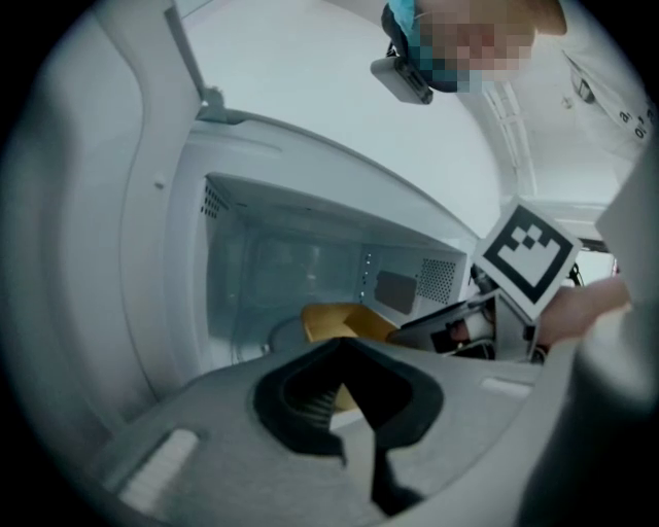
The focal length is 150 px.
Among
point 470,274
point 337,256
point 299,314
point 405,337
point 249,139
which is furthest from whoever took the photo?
point 337,256

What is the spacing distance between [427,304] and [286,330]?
0.245m

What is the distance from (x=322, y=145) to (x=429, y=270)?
248 millimetres

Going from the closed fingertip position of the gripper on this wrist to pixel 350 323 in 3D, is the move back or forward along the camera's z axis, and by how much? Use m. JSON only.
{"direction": "forward", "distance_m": 0.129}

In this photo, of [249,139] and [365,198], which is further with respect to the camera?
[365,198]

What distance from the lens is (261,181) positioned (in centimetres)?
6.8

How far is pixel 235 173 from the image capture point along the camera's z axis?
6.1 cm

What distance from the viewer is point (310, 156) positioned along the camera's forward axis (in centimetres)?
7.3

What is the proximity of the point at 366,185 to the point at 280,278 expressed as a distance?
283mm

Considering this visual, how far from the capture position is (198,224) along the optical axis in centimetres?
6.3

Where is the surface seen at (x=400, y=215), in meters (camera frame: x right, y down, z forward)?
(0.050, -0.036, 0.110)

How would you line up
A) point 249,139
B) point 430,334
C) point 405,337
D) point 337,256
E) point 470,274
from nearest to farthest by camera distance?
point 249,139, point 430,334, point 405,337, point 470,274, point 337,256

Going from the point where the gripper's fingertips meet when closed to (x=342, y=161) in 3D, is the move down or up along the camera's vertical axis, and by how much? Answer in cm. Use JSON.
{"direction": "up", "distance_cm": 11.3}

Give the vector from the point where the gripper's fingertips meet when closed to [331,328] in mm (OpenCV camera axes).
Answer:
(-12, 50, 123)

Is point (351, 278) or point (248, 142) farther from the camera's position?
point (351, 278)

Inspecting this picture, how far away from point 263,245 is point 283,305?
13.6 cm

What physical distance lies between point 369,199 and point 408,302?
0.797 ft

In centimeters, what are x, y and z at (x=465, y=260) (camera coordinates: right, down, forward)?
(19.3, -0.3, 18.6)

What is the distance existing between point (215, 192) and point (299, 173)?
55mm

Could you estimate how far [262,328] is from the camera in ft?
0.766

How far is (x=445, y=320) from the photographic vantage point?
0.112m

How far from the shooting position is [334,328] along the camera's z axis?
23.3 cm

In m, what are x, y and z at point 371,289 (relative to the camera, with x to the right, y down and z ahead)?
(0.092, 0.065, 0.368)

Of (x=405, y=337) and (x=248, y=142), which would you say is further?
(x=405, y=337)

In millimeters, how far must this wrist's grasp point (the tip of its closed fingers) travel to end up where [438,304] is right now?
196

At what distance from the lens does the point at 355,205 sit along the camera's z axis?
9.1 centimetres

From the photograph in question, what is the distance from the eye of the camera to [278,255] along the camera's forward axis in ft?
1.044
